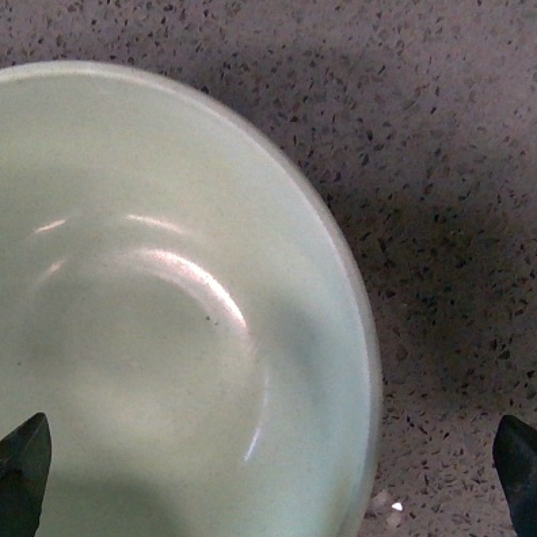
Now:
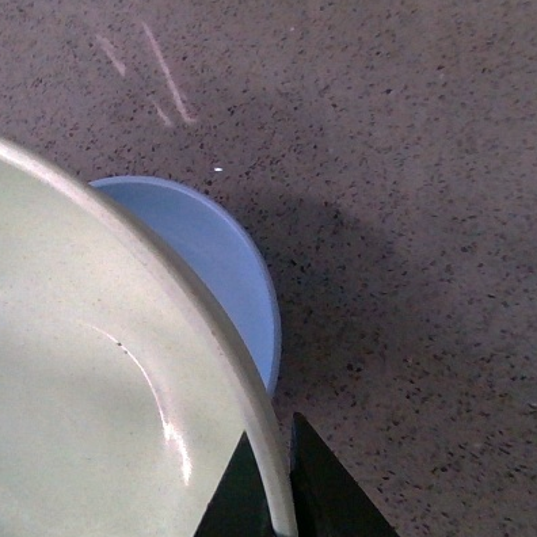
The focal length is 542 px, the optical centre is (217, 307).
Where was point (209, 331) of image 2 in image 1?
moved
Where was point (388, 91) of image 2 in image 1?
out of view
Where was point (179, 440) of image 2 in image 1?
moved
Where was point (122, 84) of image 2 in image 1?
out of view
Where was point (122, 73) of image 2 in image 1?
out of view
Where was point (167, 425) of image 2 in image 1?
moved
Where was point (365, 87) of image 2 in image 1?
out of view
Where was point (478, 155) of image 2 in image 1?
out of view
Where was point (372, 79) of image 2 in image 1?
out of view
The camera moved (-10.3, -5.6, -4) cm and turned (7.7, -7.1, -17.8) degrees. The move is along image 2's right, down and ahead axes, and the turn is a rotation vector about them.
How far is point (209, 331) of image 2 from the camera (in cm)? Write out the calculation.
Same point in image 1: it moved, so can't triangulate
Depth by eye ≈ 7.3 cm
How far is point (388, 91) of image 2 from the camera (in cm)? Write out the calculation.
Same point in image 1: out of view, so can't triangulate
Depth by eye ≈ 25.4 cm
